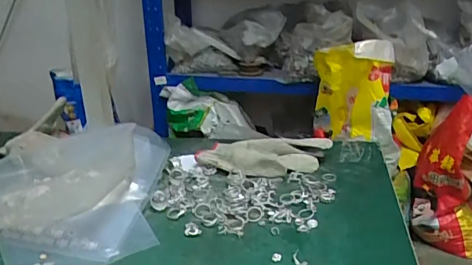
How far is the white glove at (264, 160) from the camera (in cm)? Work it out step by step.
Endpoints: (195, 155), (321, 155)
Actual size: about 19.4 cm
Size in the image = 321 - 195 = 126 px
Focal length: about 450 px
Distance from the camera = focal length * actual size / size in the image = 450 * 19.4 / 126 = 69.3 cm
